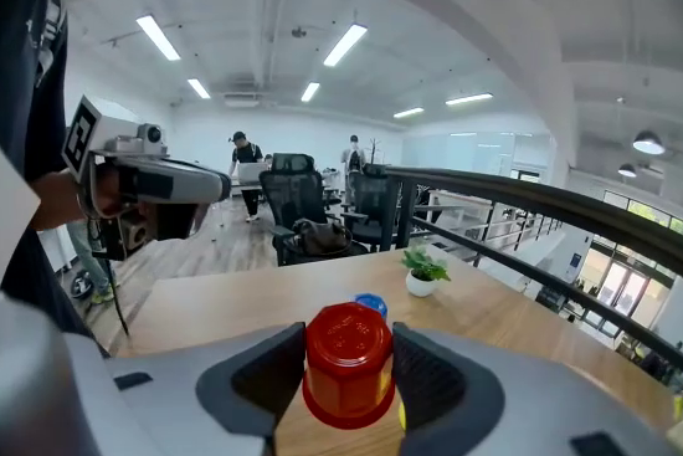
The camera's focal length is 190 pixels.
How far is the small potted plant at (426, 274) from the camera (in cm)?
37.6
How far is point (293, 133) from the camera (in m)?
5.145
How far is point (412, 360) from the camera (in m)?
0.073
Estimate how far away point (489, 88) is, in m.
3.110
